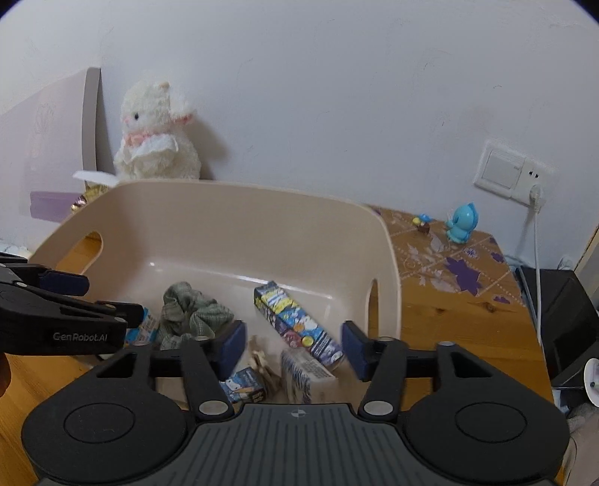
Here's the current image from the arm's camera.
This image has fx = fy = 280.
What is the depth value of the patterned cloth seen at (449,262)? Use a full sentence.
The scene depth at the patterned cloth seen at (449,262) is 387 millimetres.
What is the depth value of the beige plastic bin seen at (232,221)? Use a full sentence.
The scene depth at the beige plastic bin seen at (232,221) is 288 millimetres.
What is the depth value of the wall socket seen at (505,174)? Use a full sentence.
The scene depth at the wall socket seen at (505,174) is 385 millimetres.
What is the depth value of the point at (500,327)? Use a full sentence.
The scene depth at the point at (500,327) is 291 millimetres.
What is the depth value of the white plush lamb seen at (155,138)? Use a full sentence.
The scene depth at the white plush lamb seen at (155,138) is 382 millimetres.
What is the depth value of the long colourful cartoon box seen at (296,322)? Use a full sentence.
The scene depth at the long colourful cartoon box seen at (296,322) is 260 millimetres.
